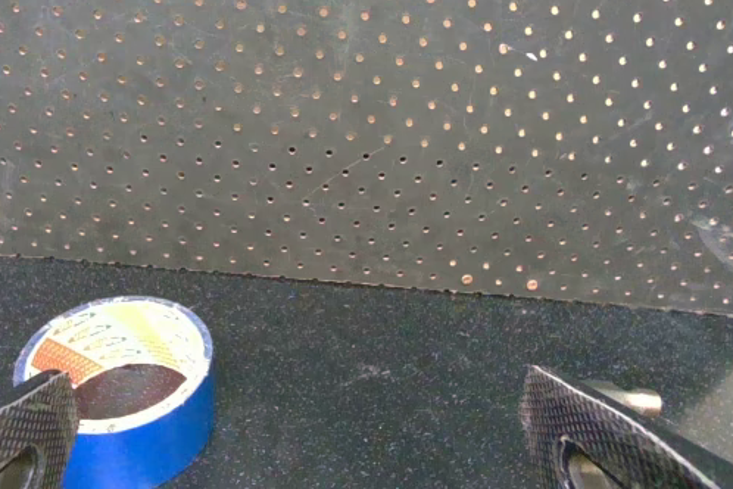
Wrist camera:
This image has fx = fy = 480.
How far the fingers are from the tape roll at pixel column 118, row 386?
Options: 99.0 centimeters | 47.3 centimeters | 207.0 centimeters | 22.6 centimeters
22.6 centimeters
